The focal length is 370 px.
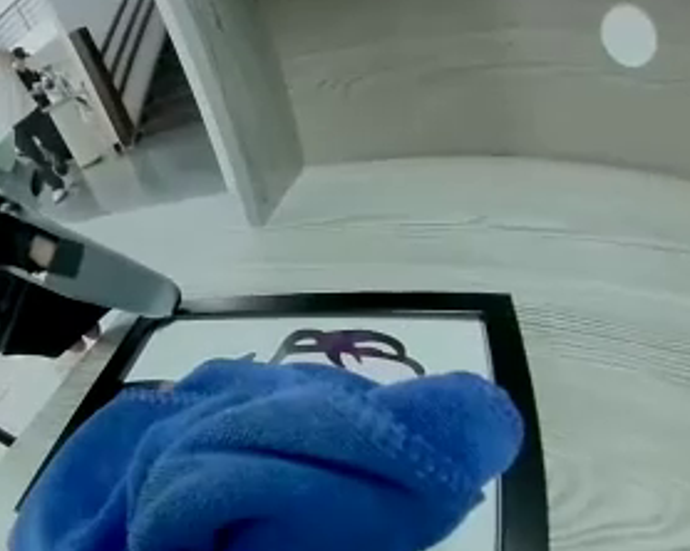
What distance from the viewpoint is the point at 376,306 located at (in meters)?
0.209

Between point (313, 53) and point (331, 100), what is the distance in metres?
0.046

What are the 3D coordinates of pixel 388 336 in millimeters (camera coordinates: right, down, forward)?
(21, 29, 190)

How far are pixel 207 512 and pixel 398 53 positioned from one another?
382 mm

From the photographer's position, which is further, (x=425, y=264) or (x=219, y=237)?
(x=219, y=237)

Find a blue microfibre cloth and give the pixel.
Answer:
(249, 443)

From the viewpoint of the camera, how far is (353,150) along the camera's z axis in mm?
402

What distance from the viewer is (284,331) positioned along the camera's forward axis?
0.649ft

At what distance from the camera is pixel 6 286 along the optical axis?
6.12 inches

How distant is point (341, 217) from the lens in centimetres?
31.0

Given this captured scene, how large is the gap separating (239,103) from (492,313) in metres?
0.221

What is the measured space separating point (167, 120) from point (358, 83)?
13.266ft

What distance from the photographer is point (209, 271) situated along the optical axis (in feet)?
0.884

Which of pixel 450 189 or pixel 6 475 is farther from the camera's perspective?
pixel 450 189

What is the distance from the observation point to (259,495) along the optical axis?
7.9 centimetres

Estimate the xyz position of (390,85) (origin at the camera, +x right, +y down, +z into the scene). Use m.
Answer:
(0.050, -0.173, 0.364)

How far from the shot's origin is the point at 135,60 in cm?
349.4

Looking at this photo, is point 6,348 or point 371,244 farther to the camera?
point 371,244
